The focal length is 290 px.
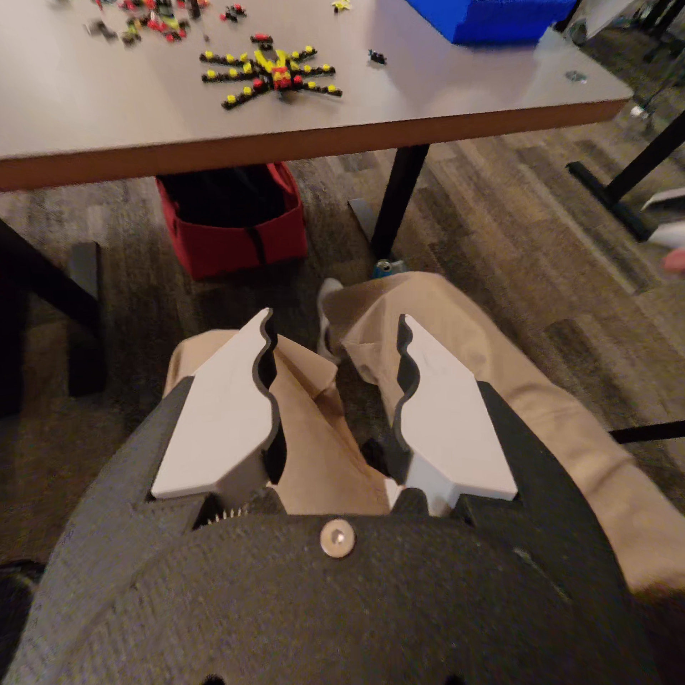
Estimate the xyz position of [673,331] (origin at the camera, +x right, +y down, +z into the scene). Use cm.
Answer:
(136.0, -4.6, 117.9)

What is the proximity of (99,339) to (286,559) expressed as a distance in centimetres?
112.0

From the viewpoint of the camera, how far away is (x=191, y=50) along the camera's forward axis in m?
0.350

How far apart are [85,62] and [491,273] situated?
126.9cm

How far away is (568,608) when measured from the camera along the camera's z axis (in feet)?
0.140

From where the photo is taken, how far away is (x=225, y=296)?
3.317 feet

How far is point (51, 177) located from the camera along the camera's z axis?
0.867 feet

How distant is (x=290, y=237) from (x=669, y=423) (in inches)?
40.77

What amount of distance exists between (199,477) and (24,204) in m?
1.635

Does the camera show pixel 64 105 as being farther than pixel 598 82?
No

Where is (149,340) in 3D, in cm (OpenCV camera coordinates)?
(-61.2, -0.5, 91.1)

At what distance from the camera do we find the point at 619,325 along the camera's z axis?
1.162 m

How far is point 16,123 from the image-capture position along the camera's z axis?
0.857 ft

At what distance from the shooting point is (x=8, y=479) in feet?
2.346

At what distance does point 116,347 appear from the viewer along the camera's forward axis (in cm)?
89.0

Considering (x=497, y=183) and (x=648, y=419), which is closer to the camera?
(x=648, y=419)

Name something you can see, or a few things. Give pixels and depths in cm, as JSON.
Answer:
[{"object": "red bag", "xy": [237, 237], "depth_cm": 86.2}, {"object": "grey table", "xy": [445, 111], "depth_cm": 35.6}, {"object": "blue bin", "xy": [493, 18], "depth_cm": 42.2}]

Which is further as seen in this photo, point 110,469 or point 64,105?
point 64,105
